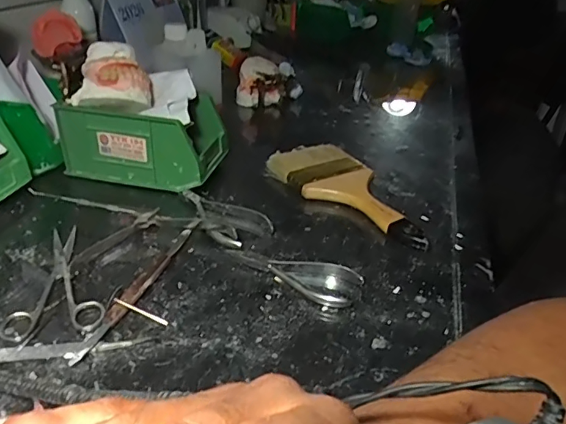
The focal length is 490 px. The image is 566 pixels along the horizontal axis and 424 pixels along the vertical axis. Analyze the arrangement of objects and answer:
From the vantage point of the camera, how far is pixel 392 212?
1.655 feet

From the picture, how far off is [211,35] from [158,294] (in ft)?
2.552

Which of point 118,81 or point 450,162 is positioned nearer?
point 118,81

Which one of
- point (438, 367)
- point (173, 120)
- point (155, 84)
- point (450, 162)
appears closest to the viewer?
point (438, 367)

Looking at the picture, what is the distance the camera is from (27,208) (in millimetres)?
513

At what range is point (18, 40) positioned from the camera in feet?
2.261

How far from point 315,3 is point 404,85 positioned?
1.096 ft

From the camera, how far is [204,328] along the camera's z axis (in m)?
0.375

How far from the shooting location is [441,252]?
1.554ft

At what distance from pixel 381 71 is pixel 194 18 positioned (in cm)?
53.3

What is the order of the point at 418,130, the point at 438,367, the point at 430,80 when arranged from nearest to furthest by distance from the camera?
1. the point at 438,367
2. the point at 418,130
3. the point at 430,80

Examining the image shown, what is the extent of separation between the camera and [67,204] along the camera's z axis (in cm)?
52.2

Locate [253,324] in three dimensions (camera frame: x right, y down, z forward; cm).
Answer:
(-2.3, 8.8, 38.1)

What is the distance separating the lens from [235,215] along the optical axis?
1.700ft

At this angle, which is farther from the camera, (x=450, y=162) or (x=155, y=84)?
(x=450, y=162)

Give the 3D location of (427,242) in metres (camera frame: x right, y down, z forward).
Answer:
(0.140, 0.030, 0.472)

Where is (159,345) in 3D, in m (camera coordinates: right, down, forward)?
(-0.090, 0.098, 0.357)

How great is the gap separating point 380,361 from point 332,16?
3.811 ft

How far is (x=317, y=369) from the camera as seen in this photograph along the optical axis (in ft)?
1.132

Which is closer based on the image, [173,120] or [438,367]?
[438,367]

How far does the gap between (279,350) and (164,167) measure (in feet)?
0.902

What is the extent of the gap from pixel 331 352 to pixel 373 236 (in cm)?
17.4

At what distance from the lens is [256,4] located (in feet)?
4.358
